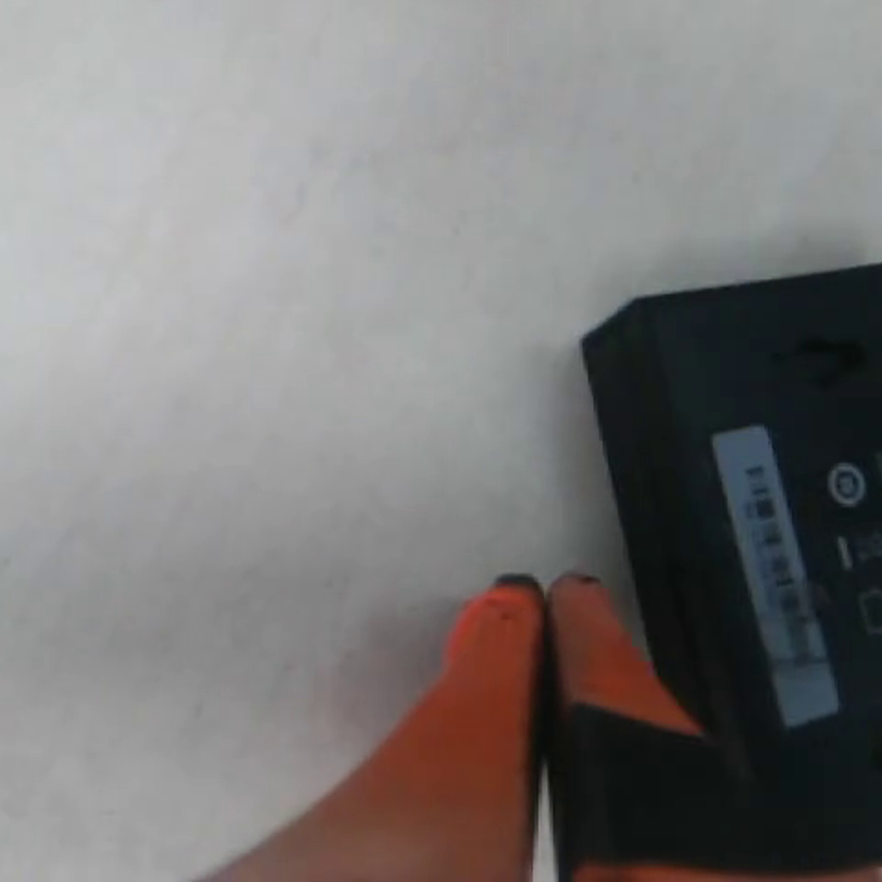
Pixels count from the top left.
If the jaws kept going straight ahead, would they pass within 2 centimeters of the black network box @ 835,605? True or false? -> false
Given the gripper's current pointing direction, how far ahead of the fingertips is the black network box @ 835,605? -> 0.3 inches
